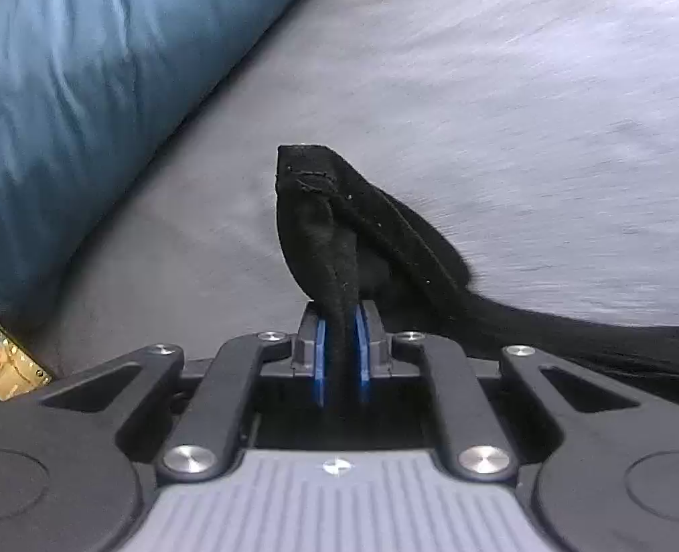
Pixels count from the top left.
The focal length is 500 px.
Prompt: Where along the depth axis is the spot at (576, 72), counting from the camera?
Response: approx. 13.2 inches

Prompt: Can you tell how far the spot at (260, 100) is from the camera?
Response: approx. 21.8 inches

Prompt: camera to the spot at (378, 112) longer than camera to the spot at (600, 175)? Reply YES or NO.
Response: YES

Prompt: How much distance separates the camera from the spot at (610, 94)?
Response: approx. 12.2 inches

